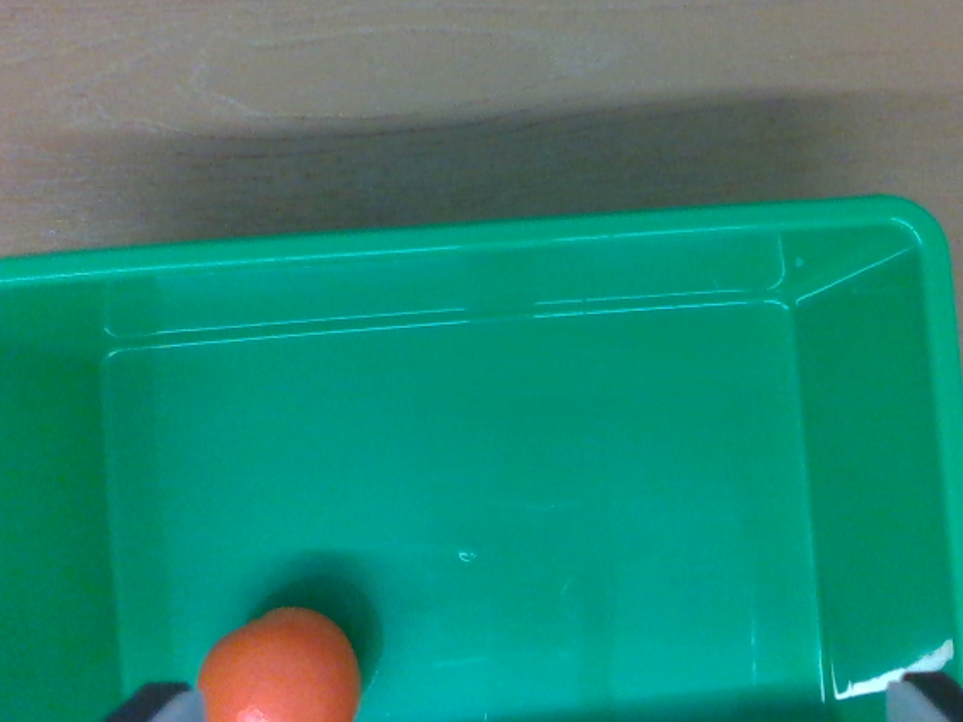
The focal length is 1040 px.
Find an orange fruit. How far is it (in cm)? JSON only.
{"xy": [284, 673], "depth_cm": 45.2}
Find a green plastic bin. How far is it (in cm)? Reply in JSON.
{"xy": [513, 236], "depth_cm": 39.6}
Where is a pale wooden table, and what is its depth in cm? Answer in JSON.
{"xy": [513, 23], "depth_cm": 53.6}
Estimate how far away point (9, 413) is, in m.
0.450
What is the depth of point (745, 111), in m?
0.536
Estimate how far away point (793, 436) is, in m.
0.525
